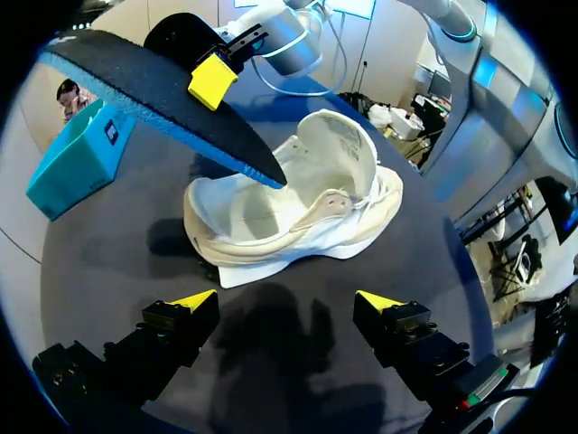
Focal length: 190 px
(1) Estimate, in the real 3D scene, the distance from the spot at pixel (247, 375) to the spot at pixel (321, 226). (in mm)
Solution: 181mm
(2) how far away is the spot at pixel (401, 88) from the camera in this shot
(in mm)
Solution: 1804mm
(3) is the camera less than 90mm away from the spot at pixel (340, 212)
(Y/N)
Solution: N
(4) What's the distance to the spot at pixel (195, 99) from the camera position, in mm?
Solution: 73mm
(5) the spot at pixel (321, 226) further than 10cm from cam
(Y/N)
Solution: Y
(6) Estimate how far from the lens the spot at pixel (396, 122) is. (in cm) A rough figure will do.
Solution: 177cm
